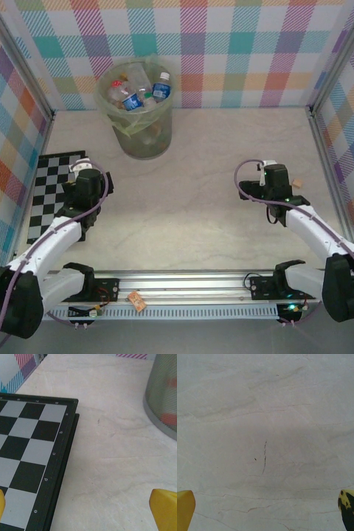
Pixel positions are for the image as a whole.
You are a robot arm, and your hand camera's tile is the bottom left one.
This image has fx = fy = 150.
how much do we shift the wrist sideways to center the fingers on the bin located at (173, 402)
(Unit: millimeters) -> I'd say 147 millimeters to the right.
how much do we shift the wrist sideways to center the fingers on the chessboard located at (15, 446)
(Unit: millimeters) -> I'd say 94 millimeters to the left.
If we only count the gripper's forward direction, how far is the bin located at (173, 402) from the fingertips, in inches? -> 6.0 inches ahead.
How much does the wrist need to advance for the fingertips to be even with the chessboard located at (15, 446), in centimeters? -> The chessboard located at (15, 446) is 13.2 centimeters ahead.
